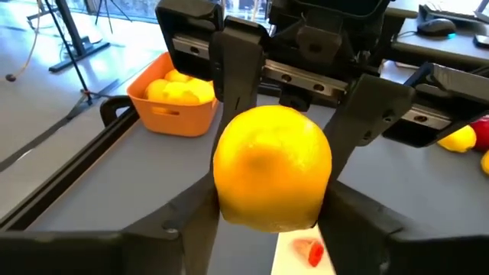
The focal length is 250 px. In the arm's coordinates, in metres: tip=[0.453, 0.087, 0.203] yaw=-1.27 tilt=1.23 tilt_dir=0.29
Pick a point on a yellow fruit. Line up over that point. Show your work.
Yellow fruit: at (272, 170)
Spot straight below the gripper: (269, 183)
Gap right in the image: about -0.003 m
Gap up in the image: about -0.015 m, after correcting for the viewing angle (in raw pixels, the point is above the landing spot)
Image right, in the arm's axes = (cos(yaw), sin(yaw)) = (cos(-1.27), sin(-1.27)) = (0.296, -0.955)
Image up, in the arm's axes = (-sin(yaw), cos(yaw)) = (0.955, 0.296)
Move = gap right * image right + gap up * image up = -0.003 * (0.296, -0.955) + (-0.015) * (0.955, 0.296) = (-0.015, -0.002) m
Target = tip + move = (0.453, 0.087) + (-0.015, -0.002) = (0.438, 0.085) m
Distance to move = sqrt((-0.015)^2 + (-0.002)^2) = 0.015 m
Lined up to begin with (within 0.02 m)? 0.015 < 0.02, so yes
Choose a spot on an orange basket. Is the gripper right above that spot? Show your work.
Orange basket: at (169, 118)
Spot straight below the gripper: (269, 183)
Gap right in the image: about -0.134 m
Gap up in the image: about 0.272 m
Image right, in the arm's axes = (cos(yaw), sin(yaw)) = (cos(-1.27), sin(-1.27)) = (0.296, -0.955)
Image up, in the arm's axes = (-sin(yaw), cos(yaw)) = (0.955, 0.296)
Move = gap right * image right + gap up * image up = -0.134 * (0.296, -0.955) + 0.272 * (0.955, 0.296) = (0.220, 0.208) m
Target = tip + move = (0.453, 0.087) + (0.220, 0.208) = (0.673, 0.295) m
Distance to move = sqrt(0.220^2 + 0.208^2) = 0.303 m
Lined up (within 0.02 m)? 0.303 >= 0.02, so no
